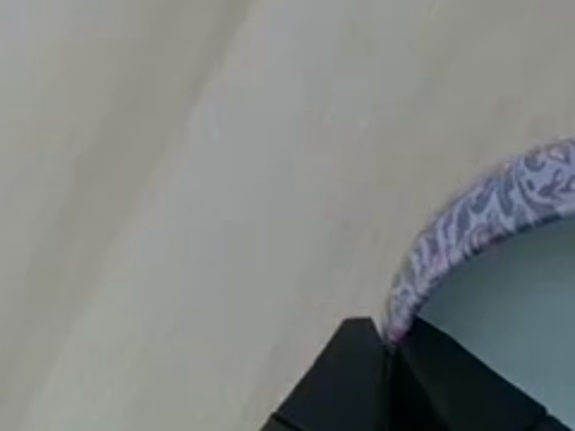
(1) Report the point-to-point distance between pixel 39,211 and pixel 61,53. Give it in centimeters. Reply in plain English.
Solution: The vector from pixel 39,211 to pixel 61,53 has a length of 4 cm.
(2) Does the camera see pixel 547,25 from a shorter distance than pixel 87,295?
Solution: yes
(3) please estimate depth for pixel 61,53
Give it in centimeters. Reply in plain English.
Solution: Pixel 61,53 sits 21 cm from the camera.
